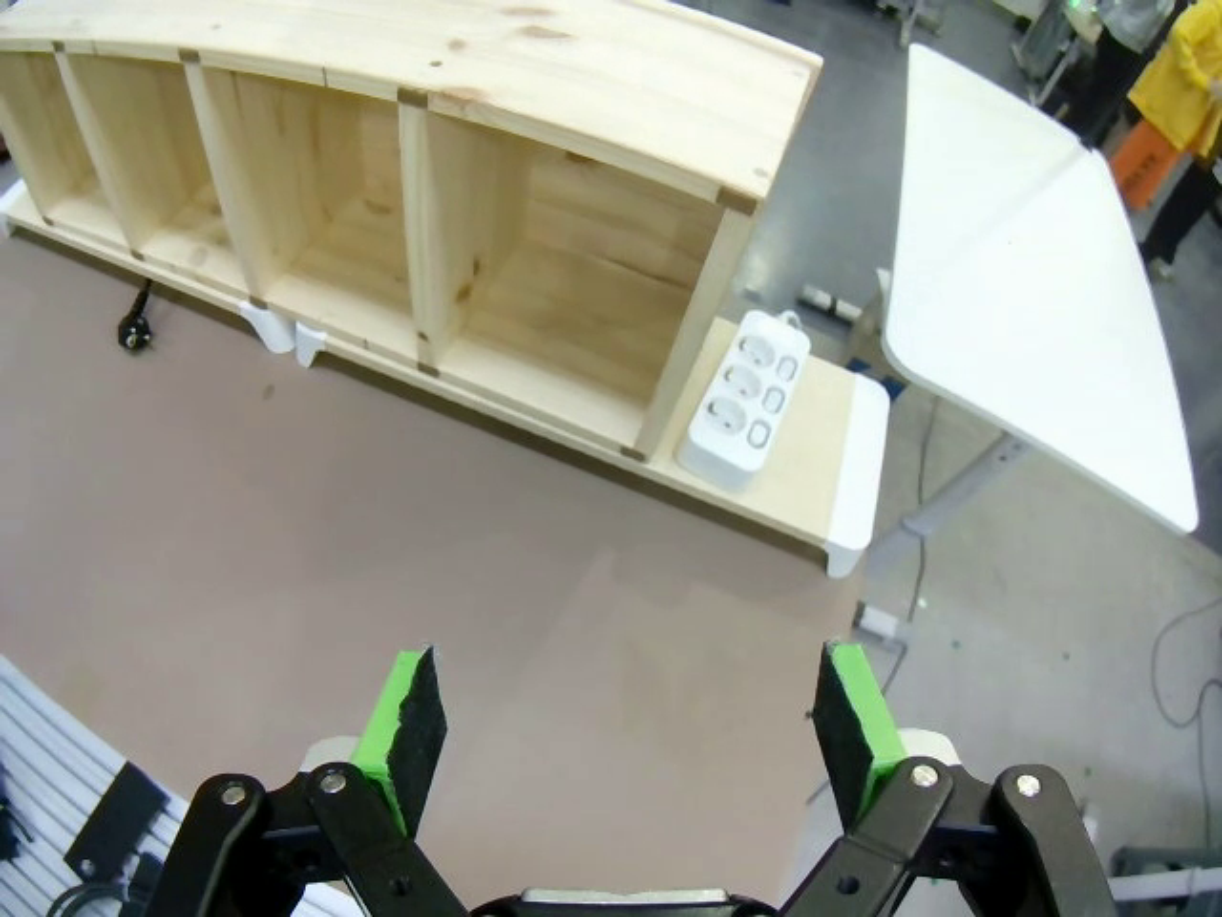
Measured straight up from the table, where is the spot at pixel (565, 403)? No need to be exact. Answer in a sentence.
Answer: Its height is 0.07 m.
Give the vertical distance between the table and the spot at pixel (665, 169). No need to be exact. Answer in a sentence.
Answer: It's 0.33 m up.
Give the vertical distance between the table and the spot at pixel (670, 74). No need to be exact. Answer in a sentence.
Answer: It's 0.34 m up.
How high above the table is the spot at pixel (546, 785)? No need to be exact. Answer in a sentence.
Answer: Its height is 0.00 m.
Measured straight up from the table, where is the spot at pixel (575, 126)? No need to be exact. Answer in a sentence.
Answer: It's 0.34 m up.
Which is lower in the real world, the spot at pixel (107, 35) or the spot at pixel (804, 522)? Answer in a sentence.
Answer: It's the spot at pixel (804, 522).
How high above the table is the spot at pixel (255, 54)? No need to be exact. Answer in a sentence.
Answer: Its height is 0.34 m.
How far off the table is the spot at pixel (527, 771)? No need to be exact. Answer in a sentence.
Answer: It's 0.00 m up.
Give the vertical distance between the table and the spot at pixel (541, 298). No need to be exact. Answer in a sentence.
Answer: Its height is 0.07 m.
